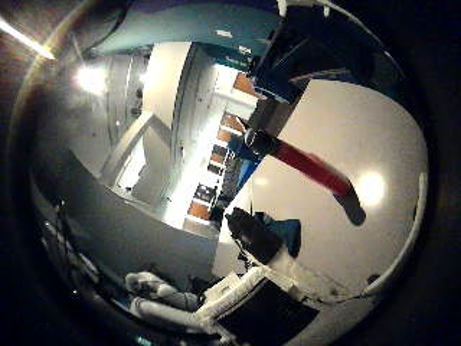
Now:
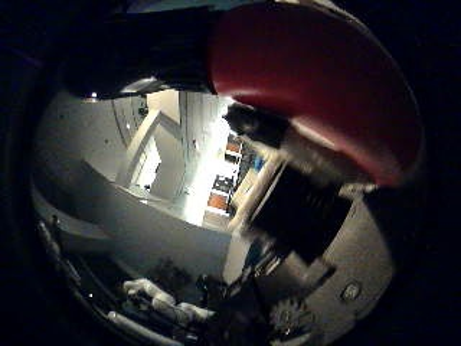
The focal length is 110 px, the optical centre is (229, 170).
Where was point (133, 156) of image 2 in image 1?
[120, 155]
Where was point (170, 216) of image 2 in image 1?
[154, 220]
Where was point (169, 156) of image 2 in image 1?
[155, 160]
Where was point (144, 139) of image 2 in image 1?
[134, 139]
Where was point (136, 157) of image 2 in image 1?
[123, 157]
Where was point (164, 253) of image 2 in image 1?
[147, 256]
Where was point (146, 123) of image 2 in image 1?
[137, 123]
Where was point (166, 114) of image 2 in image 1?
[159, 118]
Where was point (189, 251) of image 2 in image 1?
[172, 256]
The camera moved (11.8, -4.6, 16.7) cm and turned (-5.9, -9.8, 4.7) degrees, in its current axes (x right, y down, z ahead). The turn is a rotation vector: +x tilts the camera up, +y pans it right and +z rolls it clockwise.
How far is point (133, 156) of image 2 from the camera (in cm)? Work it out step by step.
In image 1: (120, 155)
Lens distortion: too large to triangulate
Estimated depth ≈ 239.9 cm
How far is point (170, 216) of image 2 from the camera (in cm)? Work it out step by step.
In image 1: (154, 220)
Lens distortion: too large to triangulate
Estimated depth ≈ 199.0 cm
